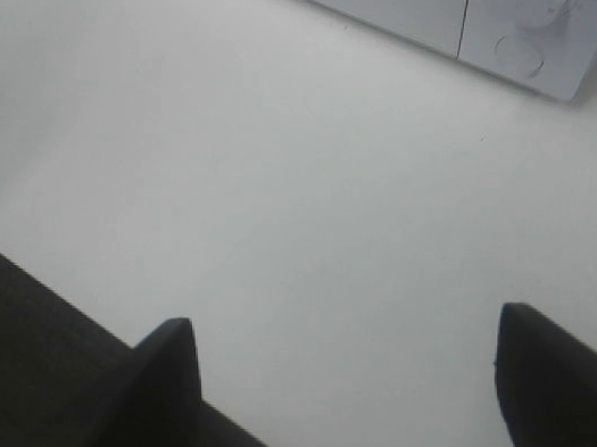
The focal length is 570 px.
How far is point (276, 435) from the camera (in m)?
0.358
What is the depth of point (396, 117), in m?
0.457
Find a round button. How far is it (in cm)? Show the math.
Position in the image: (520, 58)
Edges: (495, 46), (540, 69)
Size in pixels = sqrt((540 - 495)^2 + (69 - 46)^2) = 51 px
Real size: about 3.5 cm
Depth = focal length * real size / size in pixels = 570 * 3.5 / 51 = 39.1 cm
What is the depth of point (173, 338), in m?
0.113
